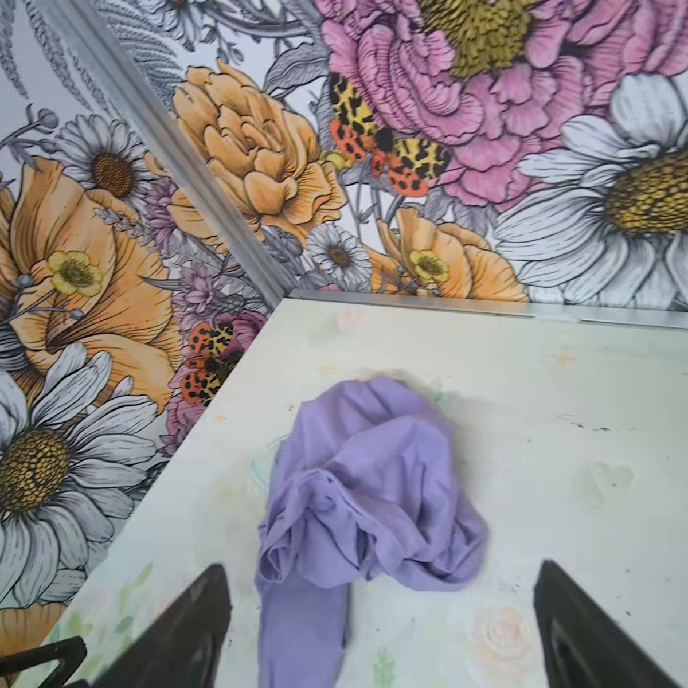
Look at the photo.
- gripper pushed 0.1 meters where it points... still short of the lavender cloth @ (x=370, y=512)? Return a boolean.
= True
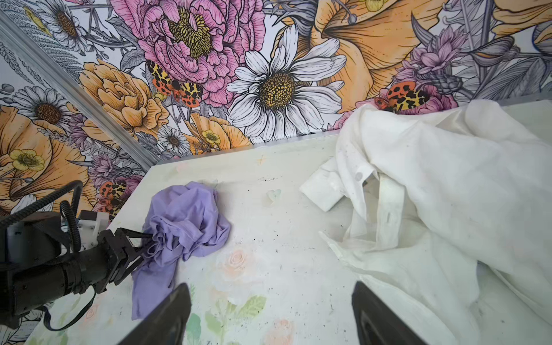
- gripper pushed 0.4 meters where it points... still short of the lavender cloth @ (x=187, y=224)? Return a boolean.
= False
